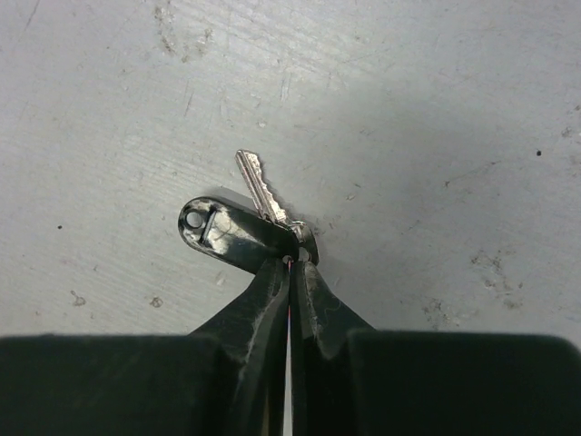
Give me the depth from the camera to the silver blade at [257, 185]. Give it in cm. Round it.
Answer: ~16 centimeters
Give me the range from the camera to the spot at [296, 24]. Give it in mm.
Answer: ~140 millimeters
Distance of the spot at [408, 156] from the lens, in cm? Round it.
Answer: ~15 centimeters
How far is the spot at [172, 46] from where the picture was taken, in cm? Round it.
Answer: ~15 centimeters
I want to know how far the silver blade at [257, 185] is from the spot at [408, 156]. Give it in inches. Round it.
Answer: ~2 inches
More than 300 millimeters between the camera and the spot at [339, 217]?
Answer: no
